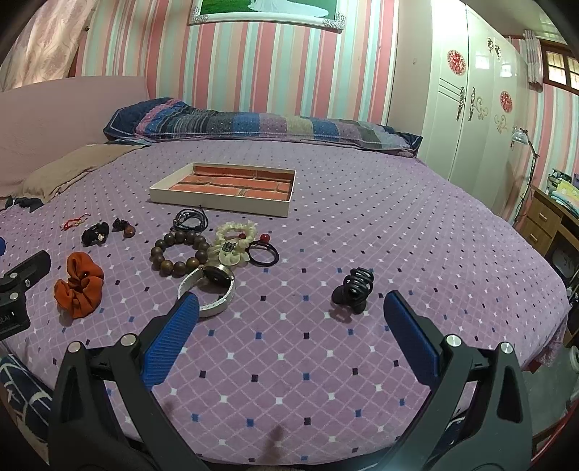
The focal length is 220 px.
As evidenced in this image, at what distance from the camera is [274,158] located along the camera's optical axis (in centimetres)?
86.4

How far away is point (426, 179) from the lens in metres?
0.931

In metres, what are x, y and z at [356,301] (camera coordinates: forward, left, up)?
(0.252, -0.081, -0.085)

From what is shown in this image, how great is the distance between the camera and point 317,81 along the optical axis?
1.634m

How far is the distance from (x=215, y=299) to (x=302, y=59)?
79.19 inches

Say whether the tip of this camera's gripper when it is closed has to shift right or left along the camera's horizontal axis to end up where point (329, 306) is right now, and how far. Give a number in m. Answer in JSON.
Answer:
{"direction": "right", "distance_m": 0.050}

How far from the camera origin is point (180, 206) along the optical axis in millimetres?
455

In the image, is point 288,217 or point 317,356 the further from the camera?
point 288,217

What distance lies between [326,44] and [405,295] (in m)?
2.076

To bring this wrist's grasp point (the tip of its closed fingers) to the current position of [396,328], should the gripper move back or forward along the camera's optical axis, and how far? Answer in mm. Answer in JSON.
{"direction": "back", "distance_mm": 35}

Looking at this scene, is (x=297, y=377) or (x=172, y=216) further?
(x=172, y=216)

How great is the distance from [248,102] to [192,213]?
168.6cm

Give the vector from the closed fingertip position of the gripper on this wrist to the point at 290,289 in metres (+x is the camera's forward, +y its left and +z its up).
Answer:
(0.157, 0.000, -0.040)

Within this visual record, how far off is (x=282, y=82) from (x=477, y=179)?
1985 millimetres

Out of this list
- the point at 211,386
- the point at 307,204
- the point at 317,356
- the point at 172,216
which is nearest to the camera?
the point at 211,386

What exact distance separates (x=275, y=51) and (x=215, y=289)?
2.002 m

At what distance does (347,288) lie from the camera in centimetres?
25.2

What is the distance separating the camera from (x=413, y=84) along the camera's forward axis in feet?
4.289

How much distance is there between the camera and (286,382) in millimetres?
191

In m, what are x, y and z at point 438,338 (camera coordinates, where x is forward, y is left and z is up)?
(0.065, -0.058, -0.042)

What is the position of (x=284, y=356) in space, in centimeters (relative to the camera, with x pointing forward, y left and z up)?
(21.5, 0.5, -13.5)

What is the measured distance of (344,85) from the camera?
1651 mm

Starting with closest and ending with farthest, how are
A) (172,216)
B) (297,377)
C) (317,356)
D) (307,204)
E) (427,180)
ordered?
(297,377)
(317,356)
(172,216)
(307,204)
(427,180)

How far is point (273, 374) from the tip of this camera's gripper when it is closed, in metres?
0.132

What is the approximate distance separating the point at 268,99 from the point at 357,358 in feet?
6.494

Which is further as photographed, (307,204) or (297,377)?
(307,204)

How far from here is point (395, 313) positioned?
9.6 centimetres
